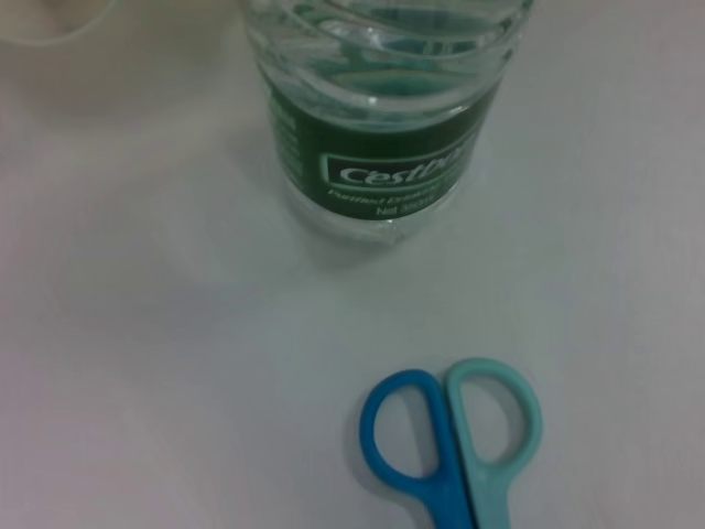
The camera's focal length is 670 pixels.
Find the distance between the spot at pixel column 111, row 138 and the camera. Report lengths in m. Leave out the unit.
0.230
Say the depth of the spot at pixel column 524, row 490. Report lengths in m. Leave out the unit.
0.196
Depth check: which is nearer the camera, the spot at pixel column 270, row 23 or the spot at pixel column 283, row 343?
spot at pixel column 270, row 23
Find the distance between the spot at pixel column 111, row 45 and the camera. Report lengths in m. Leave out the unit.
0.239
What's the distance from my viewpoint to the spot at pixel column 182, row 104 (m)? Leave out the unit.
0.234
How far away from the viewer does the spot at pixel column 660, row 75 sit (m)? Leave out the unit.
0.235
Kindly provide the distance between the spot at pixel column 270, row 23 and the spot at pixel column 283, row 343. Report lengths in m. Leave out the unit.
0.108
